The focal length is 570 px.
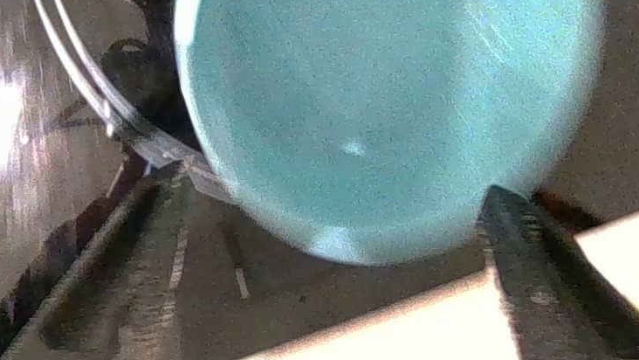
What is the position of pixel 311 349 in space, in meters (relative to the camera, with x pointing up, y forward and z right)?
(-0.085, 0.282, -0.004)

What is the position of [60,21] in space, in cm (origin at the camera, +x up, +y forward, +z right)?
(5.6, 19.7, -9.1)

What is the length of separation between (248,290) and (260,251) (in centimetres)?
2.1

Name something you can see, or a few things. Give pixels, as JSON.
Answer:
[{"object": "light blue bowl", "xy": [388, 66]}]

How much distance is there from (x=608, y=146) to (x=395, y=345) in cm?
14.6

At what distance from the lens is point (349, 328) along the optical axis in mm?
284

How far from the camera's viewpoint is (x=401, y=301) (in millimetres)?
287

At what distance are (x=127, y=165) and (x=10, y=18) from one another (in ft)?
0.213

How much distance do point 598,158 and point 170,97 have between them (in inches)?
8.33

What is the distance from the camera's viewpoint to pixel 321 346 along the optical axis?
28.3 cm

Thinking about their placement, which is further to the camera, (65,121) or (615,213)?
(615,213)

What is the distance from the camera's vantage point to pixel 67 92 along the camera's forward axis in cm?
20.5

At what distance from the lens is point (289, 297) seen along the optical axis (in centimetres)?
26.7

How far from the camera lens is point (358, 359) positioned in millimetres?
293

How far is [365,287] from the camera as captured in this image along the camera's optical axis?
0.910 feet

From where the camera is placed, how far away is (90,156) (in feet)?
0.707

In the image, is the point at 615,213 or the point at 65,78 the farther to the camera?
the point at 615,213
